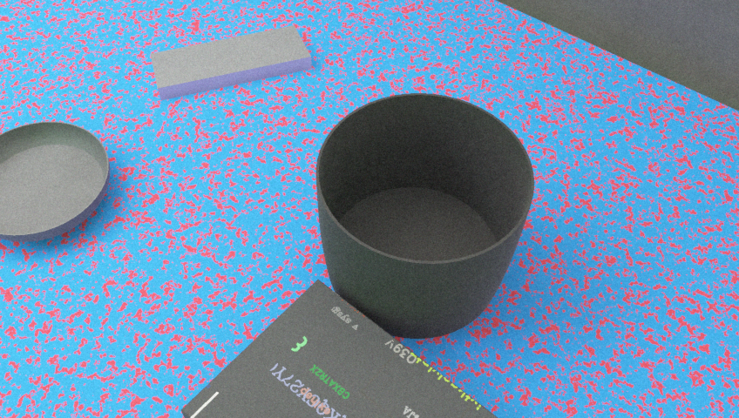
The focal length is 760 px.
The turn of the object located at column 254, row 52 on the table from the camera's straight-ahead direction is 70 degrees.
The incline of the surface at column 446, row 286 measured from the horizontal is 89 degrees.
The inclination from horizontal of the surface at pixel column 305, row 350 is 0 degrees.
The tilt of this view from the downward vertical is 36 degrees.
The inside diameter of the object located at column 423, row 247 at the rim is 15 centimetres.
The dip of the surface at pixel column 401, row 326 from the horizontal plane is 85 degrees.
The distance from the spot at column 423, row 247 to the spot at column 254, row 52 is 27 centimetres.
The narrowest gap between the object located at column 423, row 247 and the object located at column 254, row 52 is 17 centimetres.
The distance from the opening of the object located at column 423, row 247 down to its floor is 11 centimetres.
